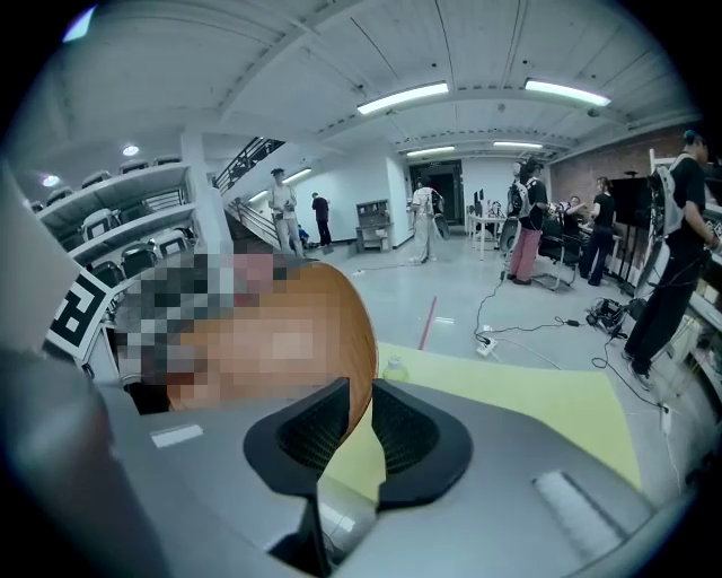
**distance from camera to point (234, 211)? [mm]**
5005 mm

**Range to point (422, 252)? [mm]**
2972 mm

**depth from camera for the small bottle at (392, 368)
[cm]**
33.8 cm

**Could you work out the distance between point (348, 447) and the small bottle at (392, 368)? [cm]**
25.8 cm

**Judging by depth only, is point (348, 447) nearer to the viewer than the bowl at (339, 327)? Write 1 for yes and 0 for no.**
0

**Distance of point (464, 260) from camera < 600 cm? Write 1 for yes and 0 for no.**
1

